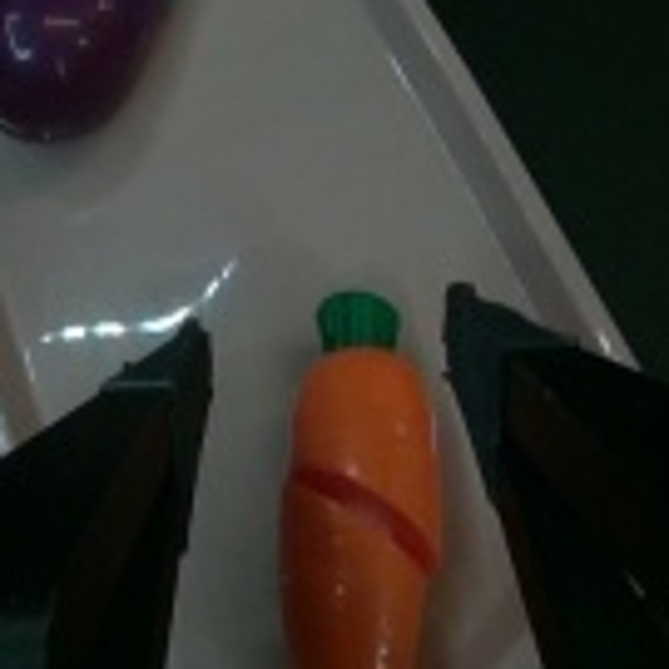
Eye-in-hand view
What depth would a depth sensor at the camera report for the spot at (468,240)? 21.3 centimetres
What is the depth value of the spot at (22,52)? 19.5 centimetres
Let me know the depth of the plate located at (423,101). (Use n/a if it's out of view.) 22.0 centimetres
